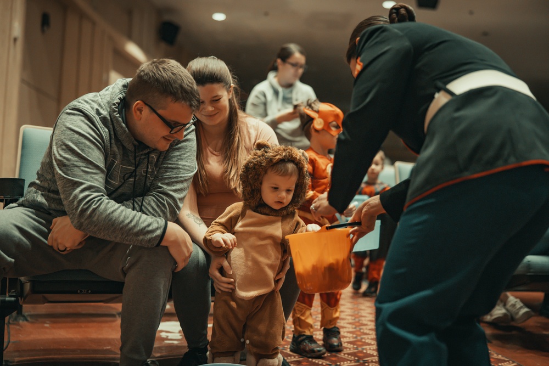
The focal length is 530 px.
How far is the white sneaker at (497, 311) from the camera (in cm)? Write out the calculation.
Opposite edges: (502, 302), (483, 321)
Physical size across the line of sight ≈ 15.4 cm
Size in the image = √((502 − 483)² + (321 − 302)²) = 27 px
Distance from the camera = focal length × physical size ÷ size in the image = 530 × 15.4 ÷ 27 = 302.3 cm
